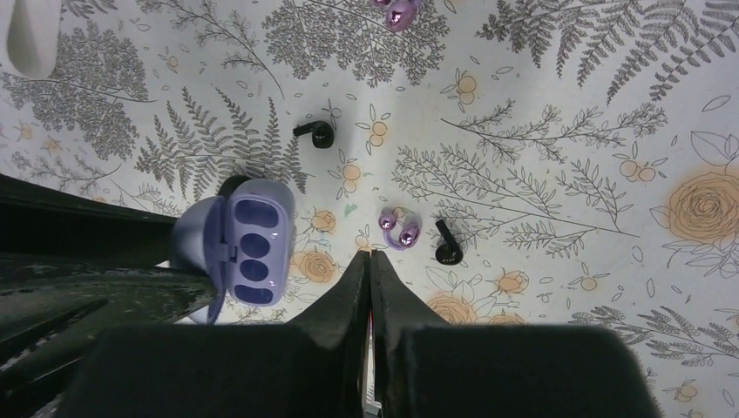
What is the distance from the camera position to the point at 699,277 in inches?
8.82

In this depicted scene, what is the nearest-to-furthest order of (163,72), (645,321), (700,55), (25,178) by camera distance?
(700,55), (645,321), (163,72), (25,178)

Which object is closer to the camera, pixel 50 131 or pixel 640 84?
pixel 640 84

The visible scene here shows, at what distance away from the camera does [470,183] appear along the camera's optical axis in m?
0.244

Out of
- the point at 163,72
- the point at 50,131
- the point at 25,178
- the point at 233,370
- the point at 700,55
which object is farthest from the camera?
the point at 25,178

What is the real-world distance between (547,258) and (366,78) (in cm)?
16.5

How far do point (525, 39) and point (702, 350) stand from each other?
0.224 m

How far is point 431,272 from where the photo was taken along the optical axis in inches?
10.67

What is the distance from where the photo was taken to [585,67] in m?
0.207

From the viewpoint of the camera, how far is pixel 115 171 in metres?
0.323

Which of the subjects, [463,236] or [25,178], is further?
[25,178]

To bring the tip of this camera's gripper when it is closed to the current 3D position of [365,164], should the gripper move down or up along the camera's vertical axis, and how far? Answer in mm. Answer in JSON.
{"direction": "up", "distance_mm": 52}

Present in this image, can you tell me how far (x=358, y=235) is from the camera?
0.278m

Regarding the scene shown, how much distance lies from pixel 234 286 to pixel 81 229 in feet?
0.202

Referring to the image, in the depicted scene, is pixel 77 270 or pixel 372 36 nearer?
pixel 77 270

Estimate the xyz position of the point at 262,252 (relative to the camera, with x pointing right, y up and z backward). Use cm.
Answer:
(-4.8, -1.7, -16.3)

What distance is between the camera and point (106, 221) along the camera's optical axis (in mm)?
140

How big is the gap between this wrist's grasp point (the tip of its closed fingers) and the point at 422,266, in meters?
0.129

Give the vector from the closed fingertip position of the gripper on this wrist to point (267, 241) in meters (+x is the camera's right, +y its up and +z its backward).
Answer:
(-0.044, 0.006, -0.013)

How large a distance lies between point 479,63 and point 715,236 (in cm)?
16.9

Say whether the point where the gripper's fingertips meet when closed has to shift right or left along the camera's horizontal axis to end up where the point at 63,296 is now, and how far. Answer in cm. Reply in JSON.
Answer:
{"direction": "left", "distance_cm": 9.3}

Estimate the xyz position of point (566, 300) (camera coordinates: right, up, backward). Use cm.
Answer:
(12.9, -5.8, -25.0)

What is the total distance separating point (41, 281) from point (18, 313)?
0.012 m

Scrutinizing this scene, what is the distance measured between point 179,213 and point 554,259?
293mm

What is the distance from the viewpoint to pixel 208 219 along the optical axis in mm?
141

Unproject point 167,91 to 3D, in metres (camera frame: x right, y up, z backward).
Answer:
(-0.156, 0.093, -0.284)

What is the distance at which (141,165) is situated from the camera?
0.313 meters
